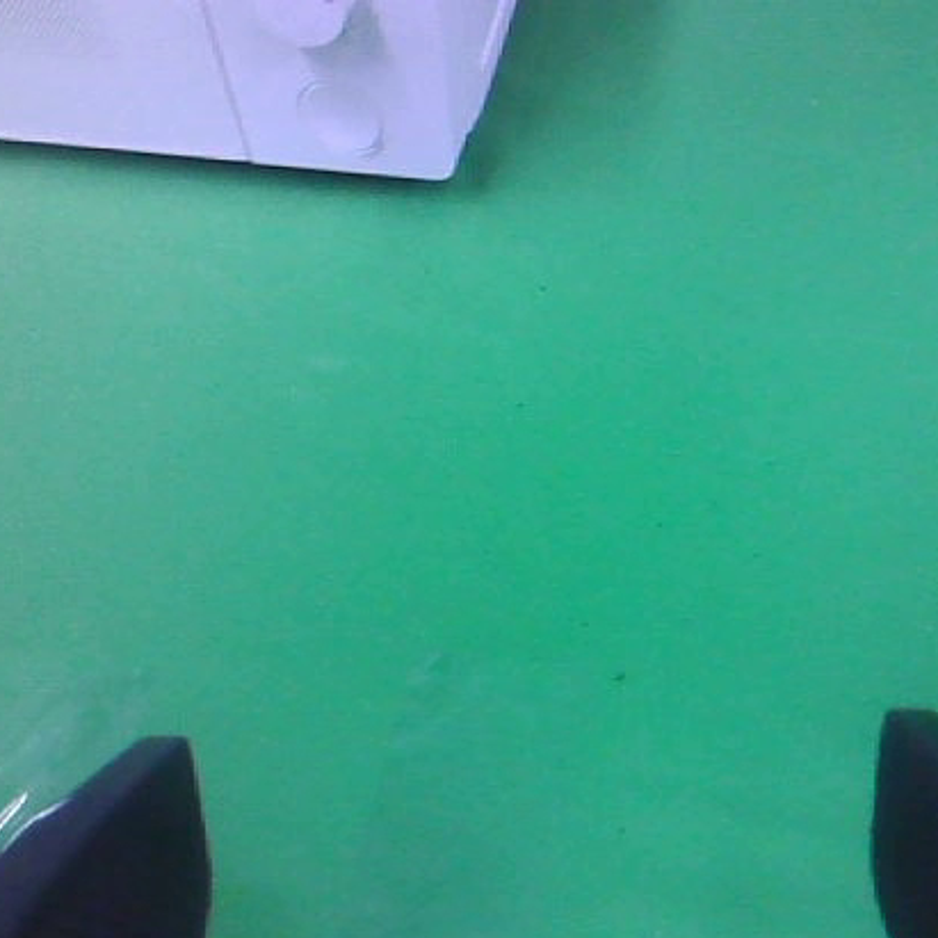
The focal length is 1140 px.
Only counting the approach direction, the round button at <336, 112> is forward of the fingertip plane by 389 mm.
Pointing the TCP at the round button at <336, 112> means moving it in the image up.
For alignment with the round button at <336, 112>, the direction of travel is left.
